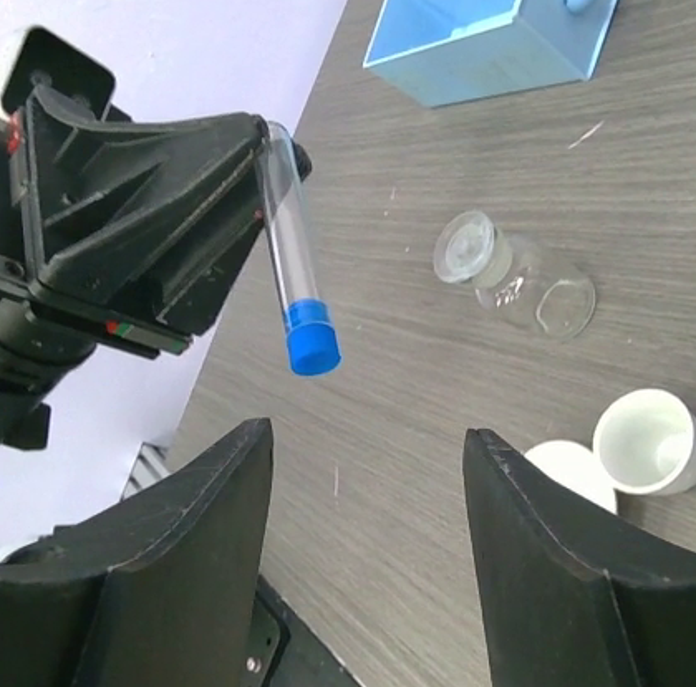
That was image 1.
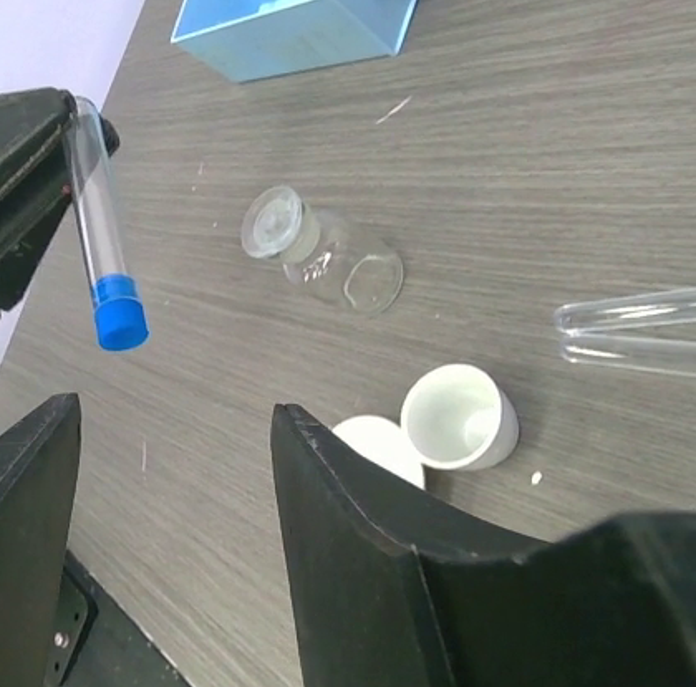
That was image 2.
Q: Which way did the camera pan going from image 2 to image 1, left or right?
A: left
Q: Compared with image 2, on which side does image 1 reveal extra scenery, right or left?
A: left
